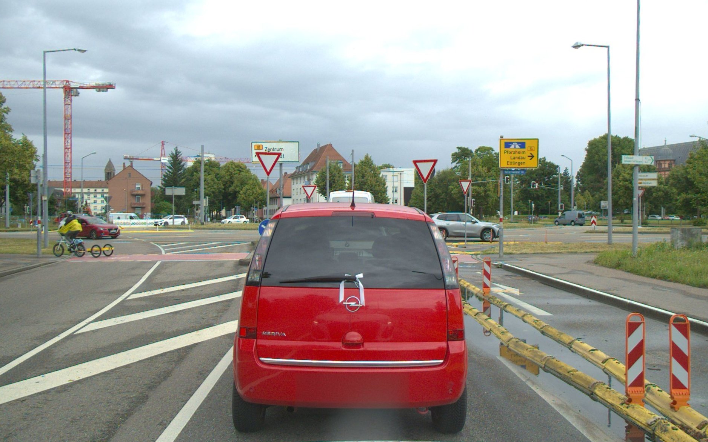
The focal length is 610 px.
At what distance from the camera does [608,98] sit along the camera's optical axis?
30.3m

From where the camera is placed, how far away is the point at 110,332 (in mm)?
8402

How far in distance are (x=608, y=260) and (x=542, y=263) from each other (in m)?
1.98

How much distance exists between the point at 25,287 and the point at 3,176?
22960 mm

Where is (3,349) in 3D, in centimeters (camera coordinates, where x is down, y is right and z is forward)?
(147, -418, 733)

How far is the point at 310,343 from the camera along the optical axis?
3904 mm

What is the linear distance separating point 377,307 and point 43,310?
29.1 feet

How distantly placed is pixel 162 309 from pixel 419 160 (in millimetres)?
11032

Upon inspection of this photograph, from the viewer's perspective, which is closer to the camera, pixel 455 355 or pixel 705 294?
pixel 455 355

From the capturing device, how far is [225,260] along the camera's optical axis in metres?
22.1

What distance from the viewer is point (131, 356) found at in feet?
22.4

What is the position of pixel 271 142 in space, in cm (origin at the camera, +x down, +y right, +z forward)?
(-283, -313, 2306)

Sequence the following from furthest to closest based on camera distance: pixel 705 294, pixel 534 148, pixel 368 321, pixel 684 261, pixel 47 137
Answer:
1. pixel 47 137
2. pixel 534 148
3. pixel 684 261
4. pixel 705 294
5. pixel 368 321

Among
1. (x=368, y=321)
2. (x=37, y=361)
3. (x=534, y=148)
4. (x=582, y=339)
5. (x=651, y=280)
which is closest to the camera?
(x=368, y=321)

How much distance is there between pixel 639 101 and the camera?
728 inches

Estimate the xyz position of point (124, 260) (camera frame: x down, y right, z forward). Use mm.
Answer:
(1445, -8733, 23244)

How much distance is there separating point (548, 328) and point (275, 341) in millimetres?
5491

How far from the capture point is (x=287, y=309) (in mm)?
3919

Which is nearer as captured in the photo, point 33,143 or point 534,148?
point 534,148

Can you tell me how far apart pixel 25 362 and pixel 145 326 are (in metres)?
2.11

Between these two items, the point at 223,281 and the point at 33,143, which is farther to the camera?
the point at 33,143

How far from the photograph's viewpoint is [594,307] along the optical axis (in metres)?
10.9

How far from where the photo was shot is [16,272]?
18.4m
